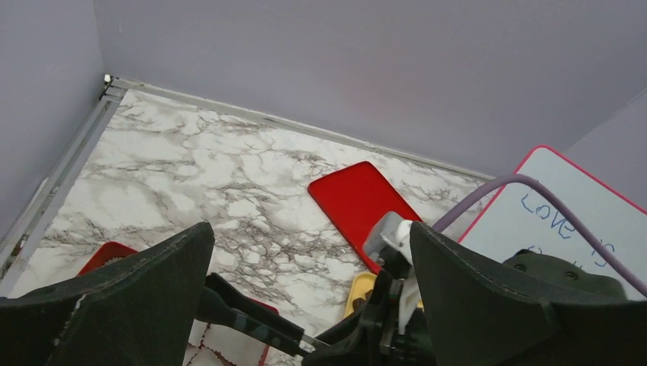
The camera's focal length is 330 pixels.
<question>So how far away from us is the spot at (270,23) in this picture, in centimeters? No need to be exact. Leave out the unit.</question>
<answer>64</answer>
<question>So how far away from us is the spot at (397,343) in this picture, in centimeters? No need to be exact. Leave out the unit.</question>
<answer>24</answer>
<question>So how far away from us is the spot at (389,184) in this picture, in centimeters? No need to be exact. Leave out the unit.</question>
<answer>78</answer>
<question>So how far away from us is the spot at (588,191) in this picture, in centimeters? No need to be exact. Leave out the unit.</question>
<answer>66</answer>
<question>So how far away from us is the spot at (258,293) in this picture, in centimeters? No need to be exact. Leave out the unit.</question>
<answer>52</answer>
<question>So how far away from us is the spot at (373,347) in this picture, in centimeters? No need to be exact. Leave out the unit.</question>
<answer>25</answer>
